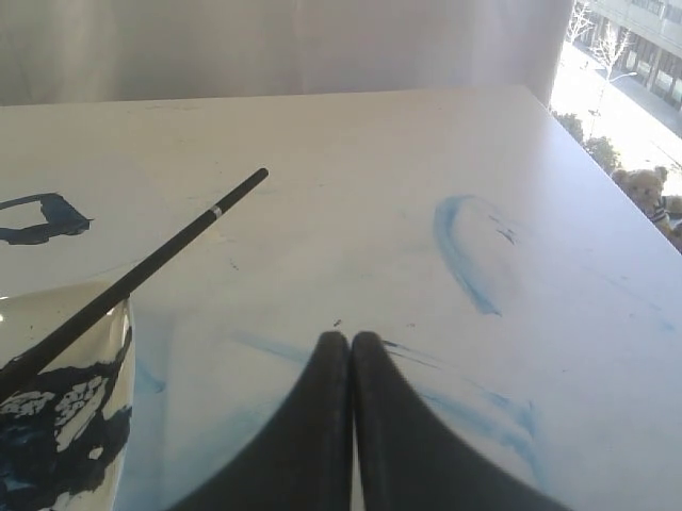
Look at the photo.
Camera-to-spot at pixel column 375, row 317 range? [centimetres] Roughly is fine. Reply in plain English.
About 35 centimeters.
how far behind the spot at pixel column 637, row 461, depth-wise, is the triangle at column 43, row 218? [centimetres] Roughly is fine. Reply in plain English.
Close to 20 centimeters.
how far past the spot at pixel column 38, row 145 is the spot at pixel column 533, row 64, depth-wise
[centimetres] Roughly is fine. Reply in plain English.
14 centimeters behind.
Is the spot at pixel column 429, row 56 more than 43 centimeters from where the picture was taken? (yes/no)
Yes
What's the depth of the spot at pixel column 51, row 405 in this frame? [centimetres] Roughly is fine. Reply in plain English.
I'd estimate 30 centimeters.
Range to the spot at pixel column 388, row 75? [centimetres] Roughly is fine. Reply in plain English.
That's 75 centimeters.
